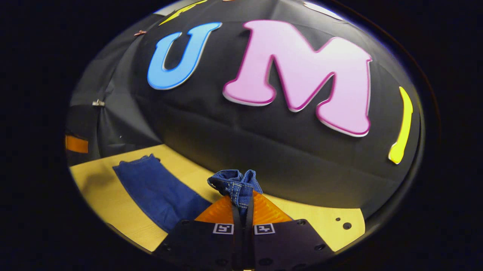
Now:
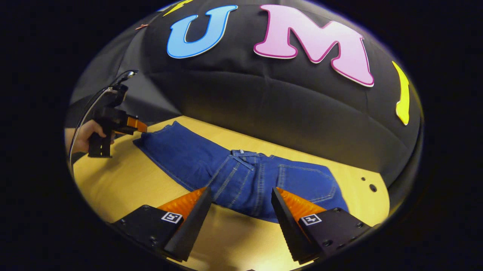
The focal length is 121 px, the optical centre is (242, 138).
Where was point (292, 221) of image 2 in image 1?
on the gripper
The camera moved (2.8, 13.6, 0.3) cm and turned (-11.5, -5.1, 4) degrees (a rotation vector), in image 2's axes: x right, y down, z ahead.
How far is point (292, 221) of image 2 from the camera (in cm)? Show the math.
Match in image 1: it moves with the camera, so can't triangulate
Depth ≈ 6.9 cm
